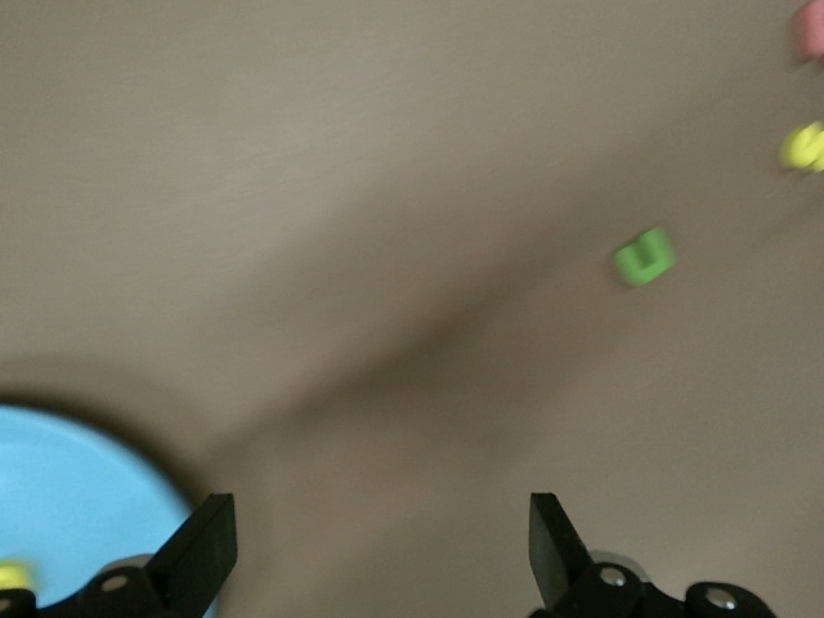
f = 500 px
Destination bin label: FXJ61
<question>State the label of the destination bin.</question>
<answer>The destination bin is labelled FXJ61.</answer>
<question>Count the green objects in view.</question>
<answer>Just one</answer>
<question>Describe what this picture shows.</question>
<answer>Two black gripper fingers reach over a plain brownish-grey surface with part of a round blue object at the lower left and small green, yellow and pink pieces toward the right.</answer>
<question>Shift the hand to face the blue plate at (66, 502): how much over and up or down (m)?</question>
<answer>To aim the arm at the blue plate at (66, 502), jog it 0.163m to the left and 0.038m down.</answer>
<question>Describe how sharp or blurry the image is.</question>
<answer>Somewhat blurry</answer>
